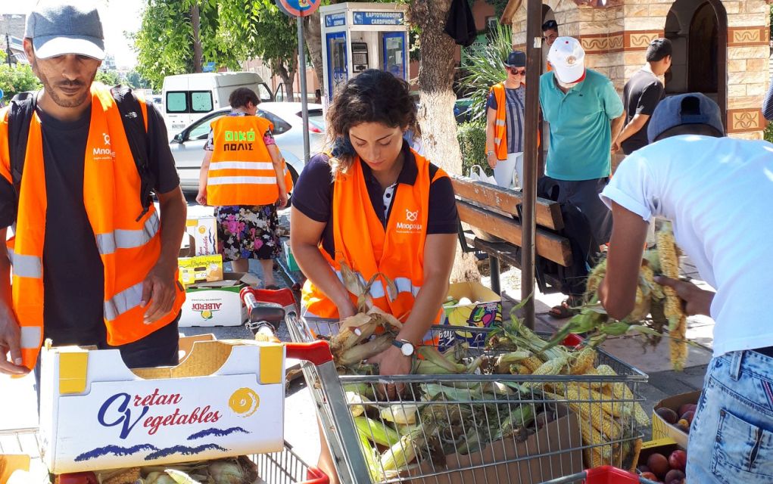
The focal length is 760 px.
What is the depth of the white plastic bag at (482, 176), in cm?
782.0
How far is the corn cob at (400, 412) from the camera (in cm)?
246.9
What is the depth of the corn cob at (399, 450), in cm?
240.0
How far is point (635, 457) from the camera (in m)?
2.711
